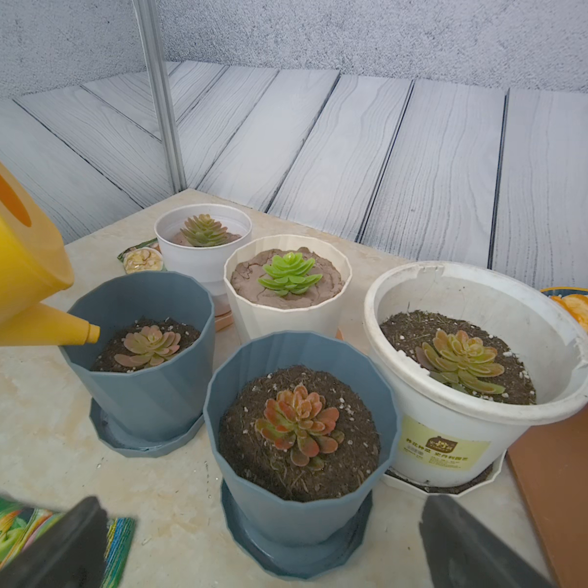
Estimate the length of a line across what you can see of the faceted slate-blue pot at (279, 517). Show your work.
Real size ≈ 13.5 cm
Edge pixels: (239, 349), (360, 505)
Size in the image = sqrt((360 - 239)^2 + (505 - 349)^2) = 197 px
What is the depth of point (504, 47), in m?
0.425
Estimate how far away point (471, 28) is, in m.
0.436
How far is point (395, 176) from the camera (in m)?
0.568
